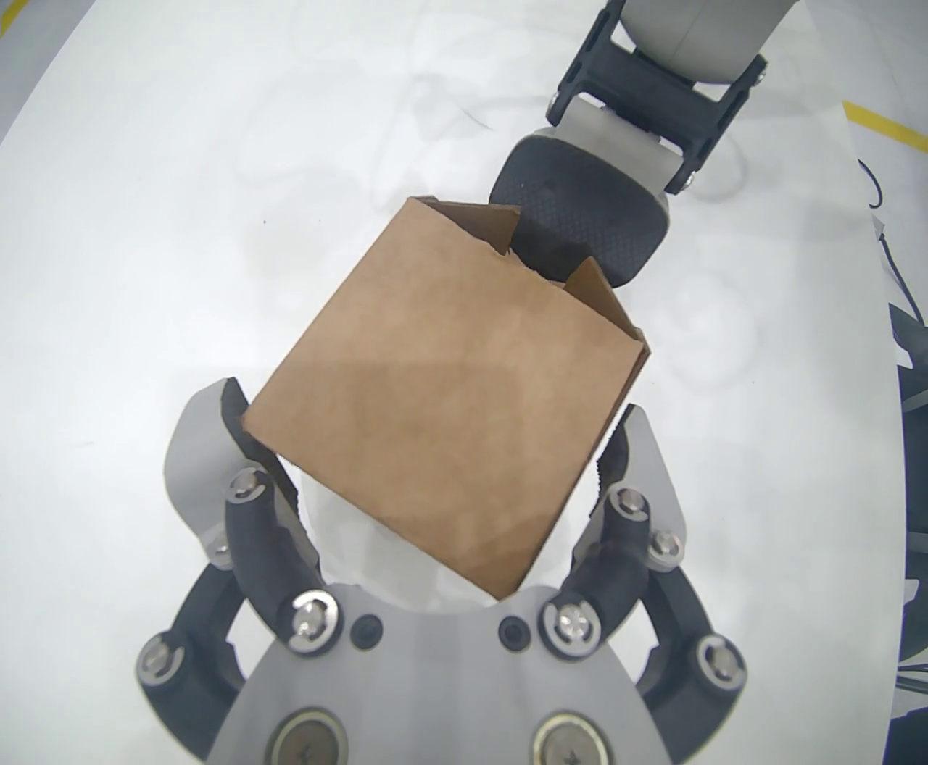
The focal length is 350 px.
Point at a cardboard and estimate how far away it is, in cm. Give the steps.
Pixel: (452, 391)
Endpoints: (337, 291), (589, 459)
Size in the image = sqrt((589 - 337)^2 + (459 - 291)^2) = 303 px
True size: about 8.4 cm
Depth = focal length * true size / size in the image = 350 * 8.4 / 303 = 9.7 cm
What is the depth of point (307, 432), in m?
0.09
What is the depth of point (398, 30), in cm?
21.3
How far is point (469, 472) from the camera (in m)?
0.09
